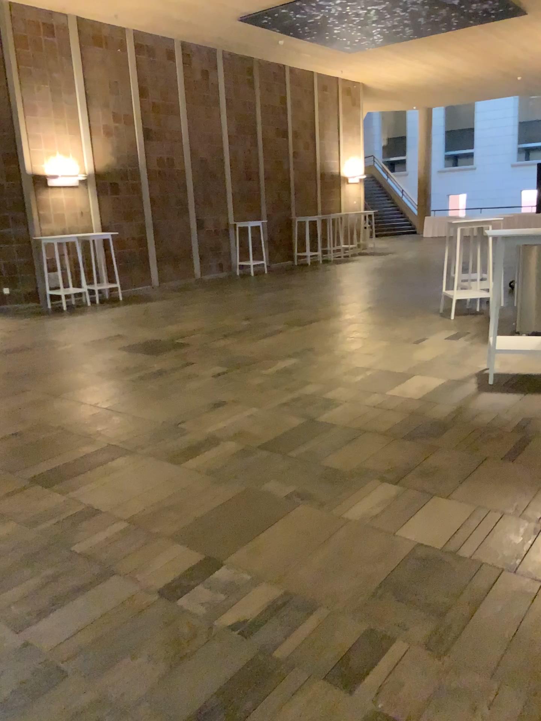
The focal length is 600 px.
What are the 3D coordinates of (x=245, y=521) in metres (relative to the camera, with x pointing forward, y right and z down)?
(2.93, -0.12, 0.82)

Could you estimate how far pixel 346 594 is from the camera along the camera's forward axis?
7.68ft

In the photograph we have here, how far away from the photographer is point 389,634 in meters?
2.12

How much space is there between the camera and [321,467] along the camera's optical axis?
3486 mm

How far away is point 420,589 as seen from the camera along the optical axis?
2.35 m

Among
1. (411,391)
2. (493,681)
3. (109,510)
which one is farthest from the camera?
(411,391)

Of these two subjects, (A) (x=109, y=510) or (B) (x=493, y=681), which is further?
(A) (x=109, y=510)

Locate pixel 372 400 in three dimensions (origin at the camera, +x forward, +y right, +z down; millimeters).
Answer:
(4598, 786, 363)

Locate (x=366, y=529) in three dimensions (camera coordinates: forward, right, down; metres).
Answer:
(2.80, 0.45, 0.83)

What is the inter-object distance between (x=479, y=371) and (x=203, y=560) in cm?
320

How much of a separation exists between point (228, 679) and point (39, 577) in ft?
3.43

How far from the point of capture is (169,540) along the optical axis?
279cm

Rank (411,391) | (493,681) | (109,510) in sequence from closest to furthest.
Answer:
(493,681)
(109,510)
(411,391)

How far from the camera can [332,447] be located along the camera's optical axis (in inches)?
148

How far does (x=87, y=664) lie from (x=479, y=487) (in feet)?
6.74

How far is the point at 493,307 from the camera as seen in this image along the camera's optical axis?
470cm

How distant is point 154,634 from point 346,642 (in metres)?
0.69

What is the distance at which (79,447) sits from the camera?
3.96m

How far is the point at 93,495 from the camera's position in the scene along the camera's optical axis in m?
3.29

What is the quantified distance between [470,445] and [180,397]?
229 centimetres

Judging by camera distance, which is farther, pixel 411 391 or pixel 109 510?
pixel 411 391

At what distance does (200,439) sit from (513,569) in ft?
7.03
